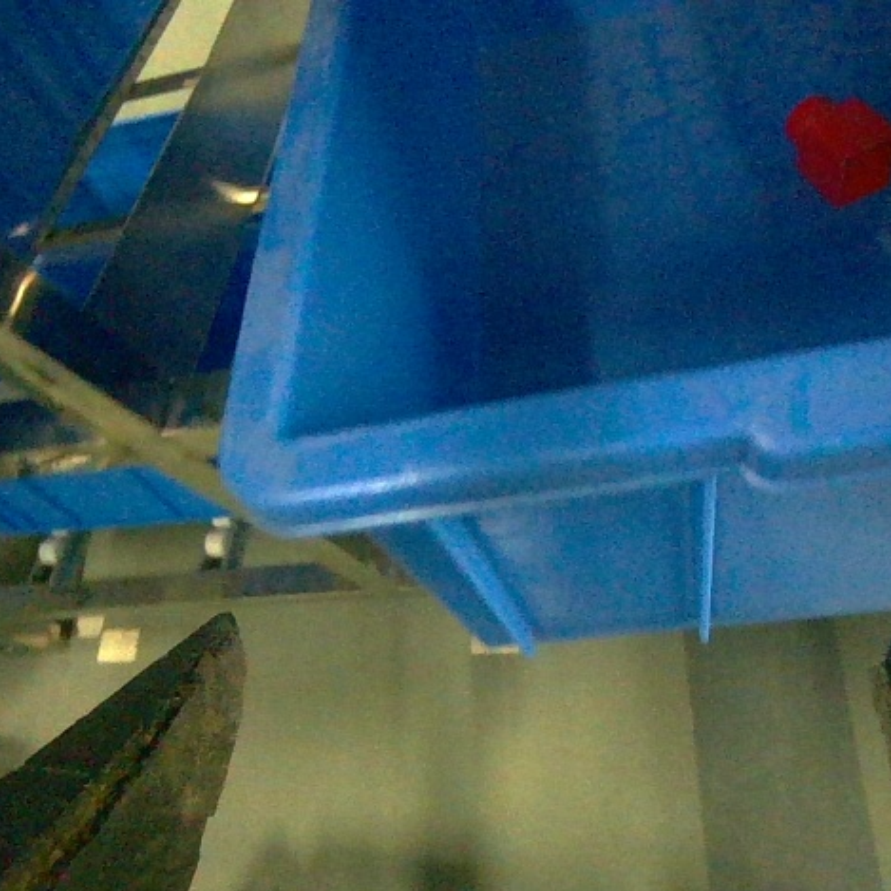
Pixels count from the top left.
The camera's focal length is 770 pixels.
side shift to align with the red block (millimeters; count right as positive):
+161
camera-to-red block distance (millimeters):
375
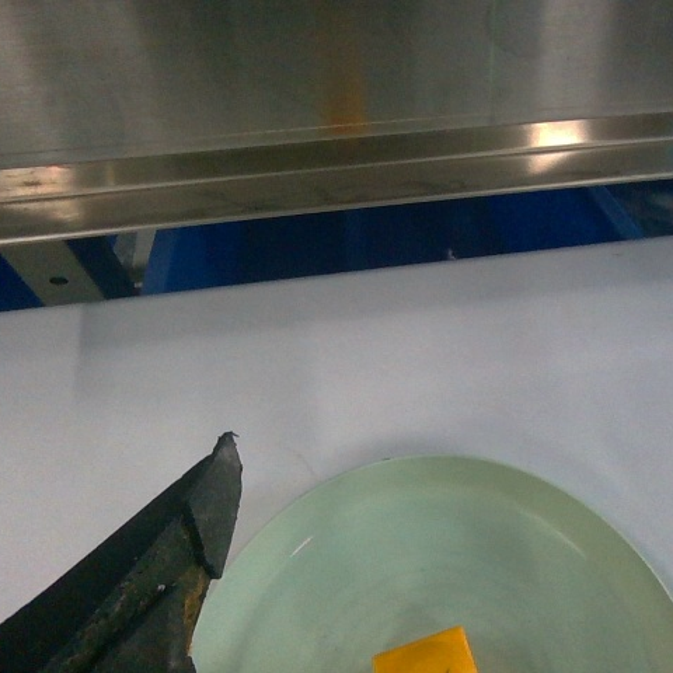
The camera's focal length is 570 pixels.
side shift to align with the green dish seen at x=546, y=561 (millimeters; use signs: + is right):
+41
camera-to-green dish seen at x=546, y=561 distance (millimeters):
219
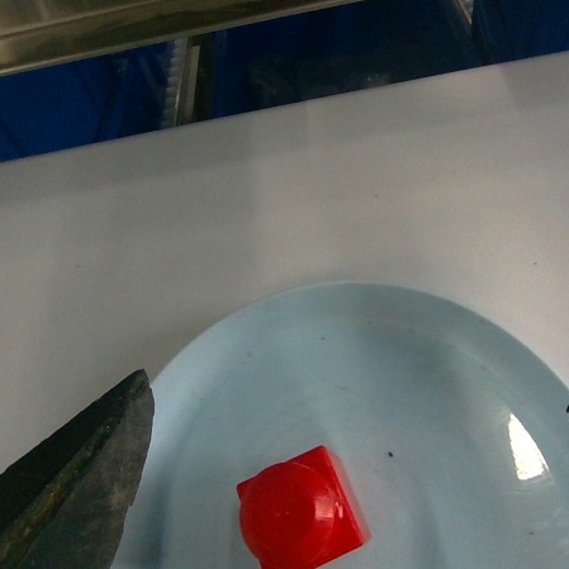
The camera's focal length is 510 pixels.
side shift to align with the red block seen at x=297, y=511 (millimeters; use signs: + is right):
-15
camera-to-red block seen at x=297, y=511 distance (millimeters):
162
